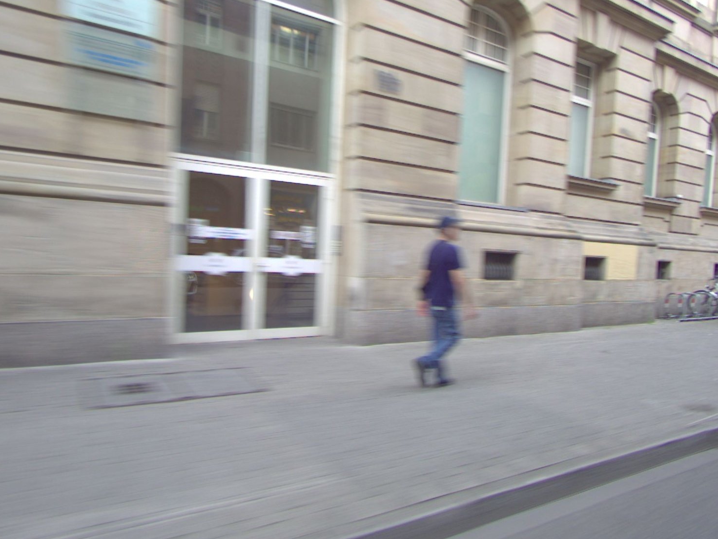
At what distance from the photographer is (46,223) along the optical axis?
4724 millimetres

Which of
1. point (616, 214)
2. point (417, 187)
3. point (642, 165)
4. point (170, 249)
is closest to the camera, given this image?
point (170, 249)

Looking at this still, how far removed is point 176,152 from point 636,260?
10.3 m

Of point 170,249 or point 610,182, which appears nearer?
point 170,249

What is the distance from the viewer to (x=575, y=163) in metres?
11.4

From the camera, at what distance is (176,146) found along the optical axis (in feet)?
20.1

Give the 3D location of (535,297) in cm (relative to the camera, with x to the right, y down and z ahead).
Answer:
(325, 50, 912)

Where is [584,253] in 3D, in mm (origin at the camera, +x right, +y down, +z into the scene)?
(4913, -336, 10833)

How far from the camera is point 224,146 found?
649 centimetres

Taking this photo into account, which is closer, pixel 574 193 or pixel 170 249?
pixel 170 249

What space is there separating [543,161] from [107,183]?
7.67 metres

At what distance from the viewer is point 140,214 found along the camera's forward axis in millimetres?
5273

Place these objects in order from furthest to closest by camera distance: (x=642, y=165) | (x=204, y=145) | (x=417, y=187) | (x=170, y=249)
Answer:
1. (x=642, y=165)
2. (x=417, y=187)
3. (x=204, y=145)
4. (x=170, y=249)

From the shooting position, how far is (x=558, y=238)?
9.39 m

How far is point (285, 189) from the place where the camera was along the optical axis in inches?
443

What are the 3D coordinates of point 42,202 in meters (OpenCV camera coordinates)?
(-3.23, -0.65, 4.72)

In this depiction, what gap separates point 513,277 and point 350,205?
349 centimetres

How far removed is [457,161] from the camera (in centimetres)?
911

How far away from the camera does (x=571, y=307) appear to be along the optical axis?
9.74m

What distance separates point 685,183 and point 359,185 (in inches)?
466

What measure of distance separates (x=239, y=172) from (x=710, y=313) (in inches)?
518

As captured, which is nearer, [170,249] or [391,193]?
[170,249]

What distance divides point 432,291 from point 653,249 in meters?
10.7
